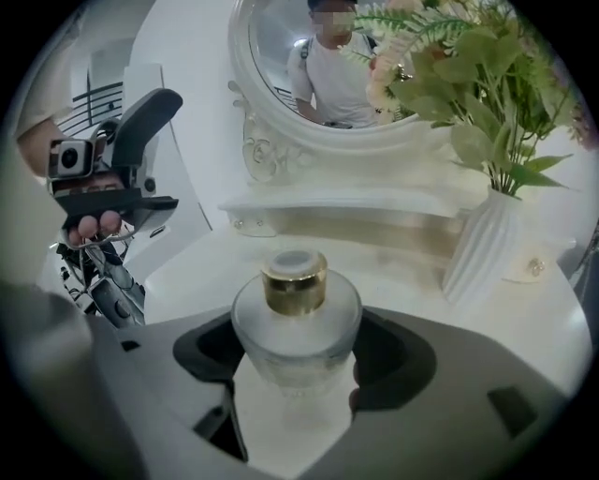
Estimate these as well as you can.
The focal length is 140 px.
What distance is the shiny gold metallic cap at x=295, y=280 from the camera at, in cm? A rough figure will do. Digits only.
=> 5
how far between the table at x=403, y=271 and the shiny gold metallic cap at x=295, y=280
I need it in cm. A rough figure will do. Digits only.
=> 18
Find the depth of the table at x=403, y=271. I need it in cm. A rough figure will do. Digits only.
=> 16
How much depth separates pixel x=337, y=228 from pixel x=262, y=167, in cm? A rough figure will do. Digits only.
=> 6
